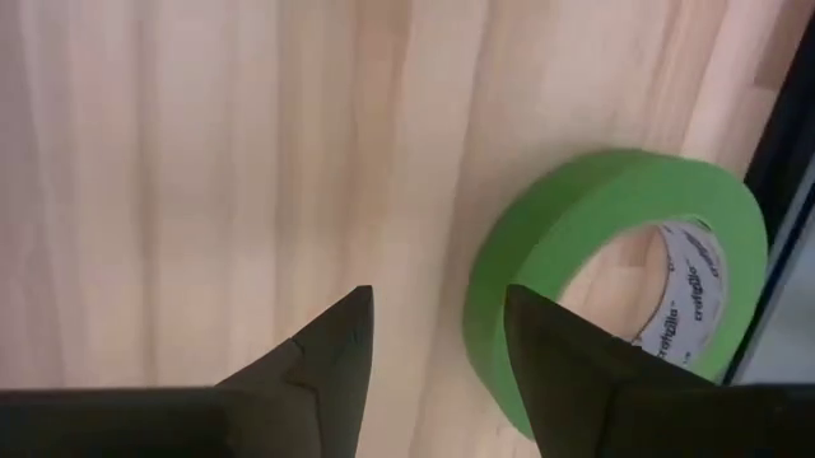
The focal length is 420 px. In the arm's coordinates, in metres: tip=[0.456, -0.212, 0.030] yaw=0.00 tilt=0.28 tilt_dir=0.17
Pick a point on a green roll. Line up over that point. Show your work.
Green roll: pixel (611, 286)
Going straight down, the gripper lands at: (406, 255)
Error right in the image ~ 0.092 m
Error up in the image ~ -0.024 m
Image right, in the arm's axes = (cos(yaw), sin(yaw)) = (cos(0.00), sin(0.00)) = (1.000, 0.000)
Image up, in the arm's axes = (-sin(yaw), cos(yaw)) = (0.000, 1.000)
Move = error right * image right + error up * image up = 0.092 * (1.000, 0.000) + (-0.024) * (0.000, 1.000) = (0.092, -0.024) m
Goal = tip + move = (0.456, -0.212) + (0.092, -0.024) = (0.548, -0.236) m
Distance to move = sqrt(0.092**2 + (-0.024)**2) = 0.095 m
Already lined up (within 0.02 m)? 0.095 >= 0.02, so no
